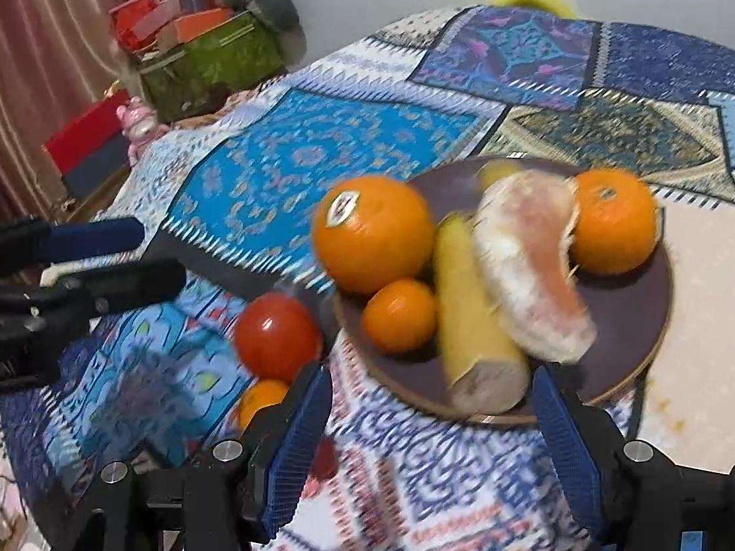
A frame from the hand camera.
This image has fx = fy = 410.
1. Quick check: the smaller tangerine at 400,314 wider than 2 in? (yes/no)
No.
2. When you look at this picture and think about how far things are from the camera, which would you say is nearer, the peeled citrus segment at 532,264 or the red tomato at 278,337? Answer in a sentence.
Depth-wise, of the peeled citrus segment at 532,264 and the red tomato at 278,337, the nearer is the peeled citrus segment.
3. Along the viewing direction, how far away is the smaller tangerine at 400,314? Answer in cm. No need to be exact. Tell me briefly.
The depth of the smaller tangerine at 400,314 is 19 cm.
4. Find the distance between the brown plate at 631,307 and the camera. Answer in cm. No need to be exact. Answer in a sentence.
The brown plate at 631,307 appears at a camera distance of 20 cm.
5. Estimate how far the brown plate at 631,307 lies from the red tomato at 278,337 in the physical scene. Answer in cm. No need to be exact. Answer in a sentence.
A string stretched from the red tomato at 278,337 to the brown plate at 631,307 would measure 19 cm.
